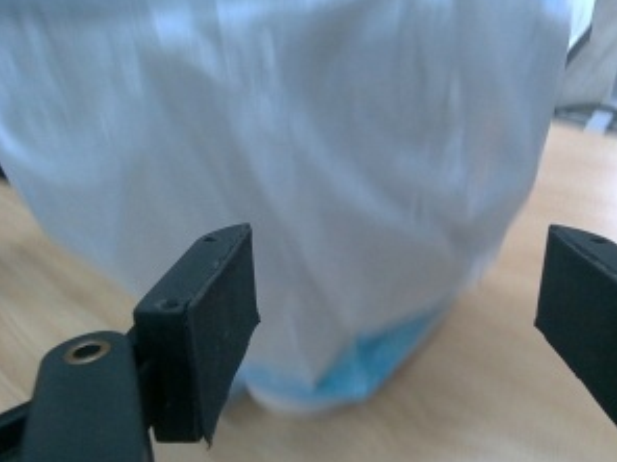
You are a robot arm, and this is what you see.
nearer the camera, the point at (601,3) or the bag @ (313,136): bag @ (313,136)
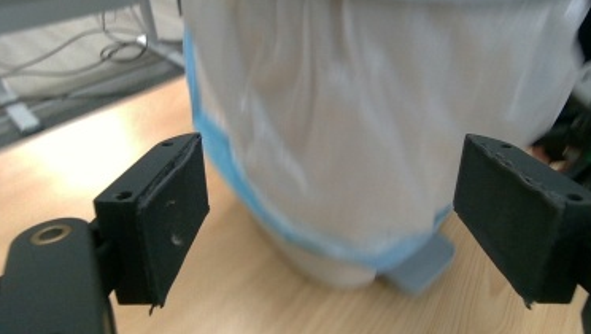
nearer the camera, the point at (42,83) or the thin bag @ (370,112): thin bag @ (370,112)
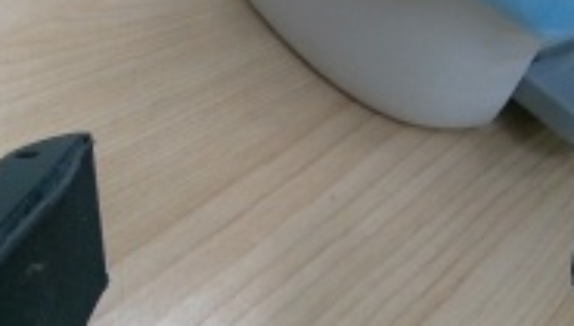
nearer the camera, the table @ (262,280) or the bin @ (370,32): table
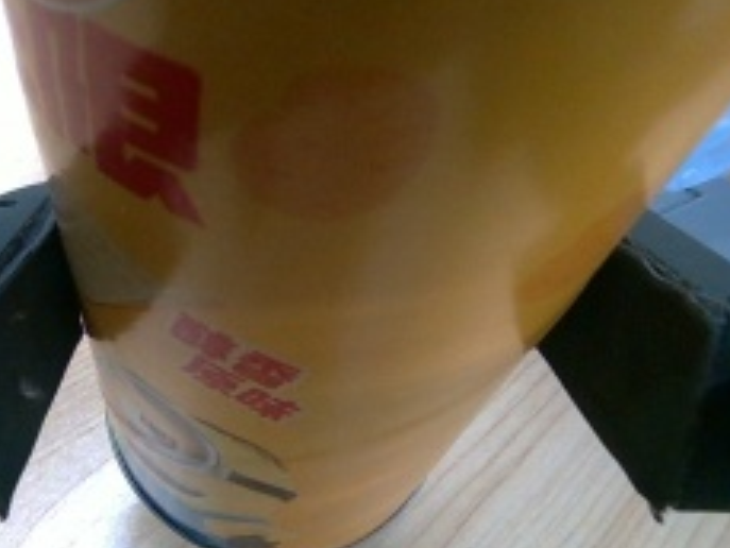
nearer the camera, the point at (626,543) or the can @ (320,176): can @ (320,176)
